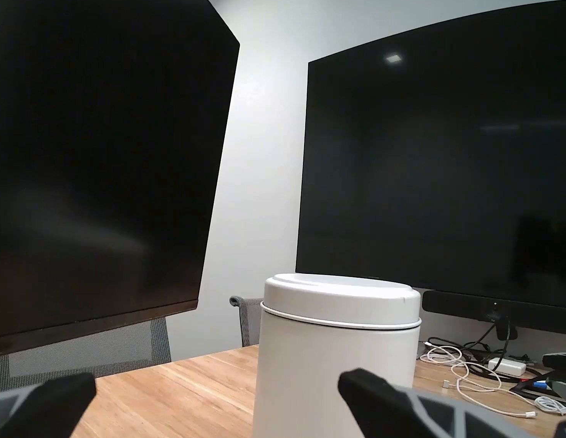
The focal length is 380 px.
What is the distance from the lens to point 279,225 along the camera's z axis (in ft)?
6.514

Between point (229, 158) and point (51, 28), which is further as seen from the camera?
point (229, 158)

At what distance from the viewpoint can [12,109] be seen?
206 millimetres

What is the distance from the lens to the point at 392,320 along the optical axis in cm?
34.6

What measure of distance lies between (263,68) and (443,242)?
4.614 feet

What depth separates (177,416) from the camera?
22.75 inches

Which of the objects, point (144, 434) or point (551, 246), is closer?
point (144, 434)

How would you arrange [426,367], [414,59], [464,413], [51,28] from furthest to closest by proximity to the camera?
1. [414,59]
2. [426,367]
3. [51,28]
4. [464,413]

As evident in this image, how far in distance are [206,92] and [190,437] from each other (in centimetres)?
48.8

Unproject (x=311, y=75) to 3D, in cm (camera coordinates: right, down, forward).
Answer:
(13.7, -64.5, 175.6)

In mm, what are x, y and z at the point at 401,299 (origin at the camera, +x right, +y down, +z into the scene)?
(111, 72, 351)

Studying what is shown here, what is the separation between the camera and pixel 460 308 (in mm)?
1237

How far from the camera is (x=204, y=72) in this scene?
429 millimetres

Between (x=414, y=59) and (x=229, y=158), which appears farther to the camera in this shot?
(x=229, y=158)

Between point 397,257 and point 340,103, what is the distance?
68.3cm

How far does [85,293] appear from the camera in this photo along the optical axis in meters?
0.281

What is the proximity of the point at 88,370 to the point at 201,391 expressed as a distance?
1.127 feet

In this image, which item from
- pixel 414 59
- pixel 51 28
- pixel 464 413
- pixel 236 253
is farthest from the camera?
pixel 236 253

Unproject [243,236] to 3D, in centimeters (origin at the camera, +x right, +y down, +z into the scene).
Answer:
(-21.1, 8.8, 215.5)

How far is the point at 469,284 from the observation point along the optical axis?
4.082 ft

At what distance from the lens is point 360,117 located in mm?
1572

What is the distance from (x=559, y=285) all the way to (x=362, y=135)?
86.3cm

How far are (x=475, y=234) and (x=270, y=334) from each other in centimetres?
108.1
